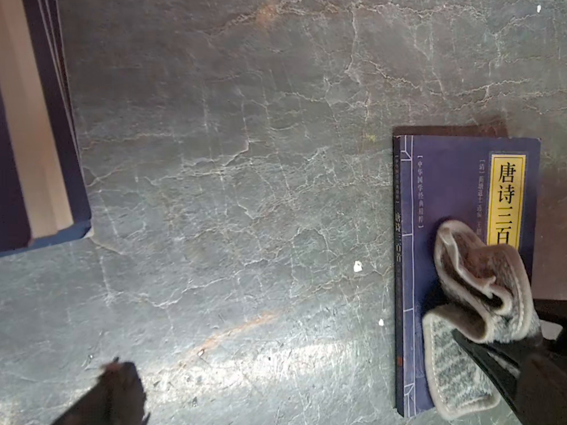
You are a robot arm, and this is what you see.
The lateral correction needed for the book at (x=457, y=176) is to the right.
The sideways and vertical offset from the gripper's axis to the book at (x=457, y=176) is 9.5 centimetres right and 5.2 centimetres down.
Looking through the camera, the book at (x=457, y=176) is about 28.9 centimetres away.
